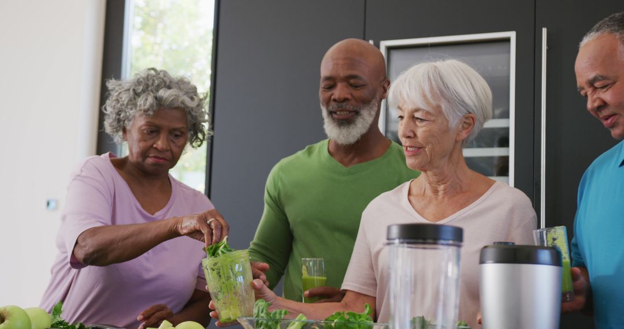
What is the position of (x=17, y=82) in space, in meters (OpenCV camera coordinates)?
(-1.62, -0.45, 3.77)

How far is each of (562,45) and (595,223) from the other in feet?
4.92

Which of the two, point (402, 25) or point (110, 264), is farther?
point (402, 25)

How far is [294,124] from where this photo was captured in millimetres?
3223

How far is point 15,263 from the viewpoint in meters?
3.69

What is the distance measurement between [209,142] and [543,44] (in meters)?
1.62

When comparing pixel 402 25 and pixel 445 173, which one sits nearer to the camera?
pixel 445 173

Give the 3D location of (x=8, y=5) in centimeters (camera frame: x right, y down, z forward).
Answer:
(-169, -89, 382)

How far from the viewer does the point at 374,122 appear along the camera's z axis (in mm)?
2189

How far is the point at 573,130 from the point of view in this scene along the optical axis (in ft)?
9.16

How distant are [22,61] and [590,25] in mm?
2907

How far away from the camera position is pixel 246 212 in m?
3.26

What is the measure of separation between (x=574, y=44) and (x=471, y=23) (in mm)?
437

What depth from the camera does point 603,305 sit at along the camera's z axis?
1425 mm

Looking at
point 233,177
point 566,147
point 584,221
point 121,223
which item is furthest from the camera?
point 233,177

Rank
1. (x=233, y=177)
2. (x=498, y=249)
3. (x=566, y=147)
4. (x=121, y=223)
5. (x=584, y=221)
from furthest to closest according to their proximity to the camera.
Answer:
(x=233, y=177) → (x=566, y=147) → (x=121, y=223) → (x=584, y=221) → (x=498, y=249)

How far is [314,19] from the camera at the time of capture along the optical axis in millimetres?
3258

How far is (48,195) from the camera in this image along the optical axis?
3656mm

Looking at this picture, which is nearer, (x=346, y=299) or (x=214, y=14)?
(x=346, y=299)

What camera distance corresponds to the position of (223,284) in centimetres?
124

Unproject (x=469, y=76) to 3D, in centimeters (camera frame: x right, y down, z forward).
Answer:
(38, -21, 164)

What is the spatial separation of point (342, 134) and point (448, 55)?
1073mm

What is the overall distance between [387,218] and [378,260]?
0.35 ft
